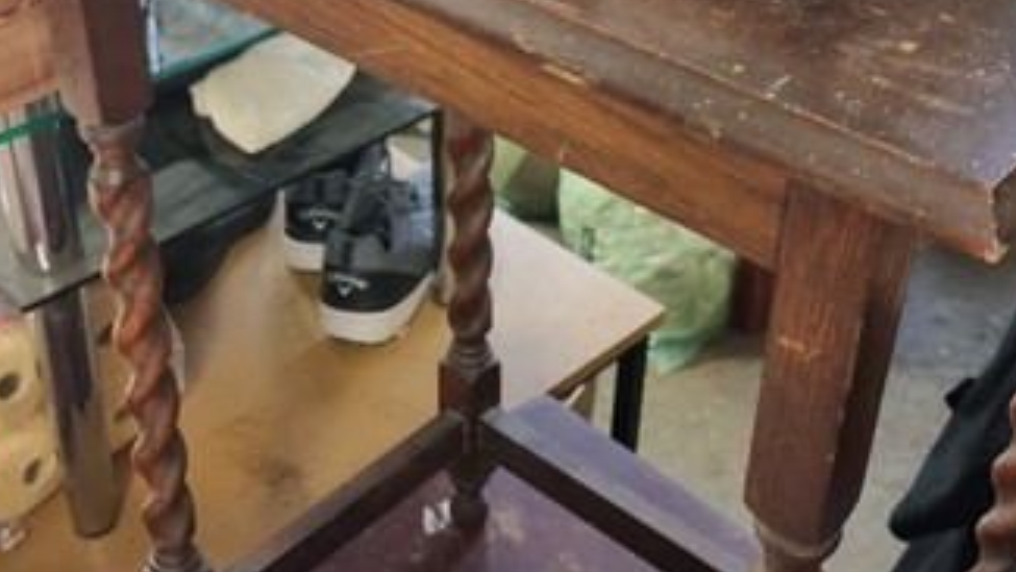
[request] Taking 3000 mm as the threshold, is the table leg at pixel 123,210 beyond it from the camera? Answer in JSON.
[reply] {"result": false}
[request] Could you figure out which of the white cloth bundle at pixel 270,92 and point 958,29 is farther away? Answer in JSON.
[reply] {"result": "white cloth bundle at pixel 270,92"}
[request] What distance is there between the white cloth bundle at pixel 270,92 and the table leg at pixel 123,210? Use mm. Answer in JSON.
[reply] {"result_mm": 394}
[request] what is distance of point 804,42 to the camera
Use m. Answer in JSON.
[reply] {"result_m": 1.21}
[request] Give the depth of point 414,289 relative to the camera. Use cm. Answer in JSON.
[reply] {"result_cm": 210}
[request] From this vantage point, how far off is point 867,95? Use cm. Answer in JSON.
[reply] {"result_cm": 118}
